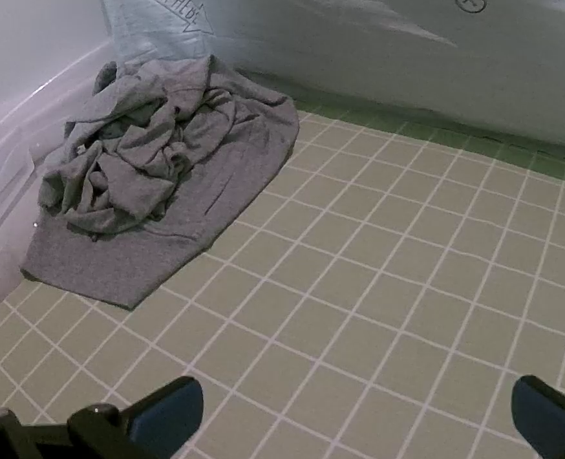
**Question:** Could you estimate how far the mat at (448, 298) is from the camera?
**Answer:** about 0.337 metres

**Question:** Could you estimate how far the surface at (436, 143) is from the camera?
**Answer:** about 0.500 metres

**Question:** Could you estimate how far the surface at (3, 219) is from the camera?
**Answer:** about 0.516 metres

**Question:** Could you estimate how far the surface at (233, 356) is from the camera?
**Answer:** about 0.329 metres

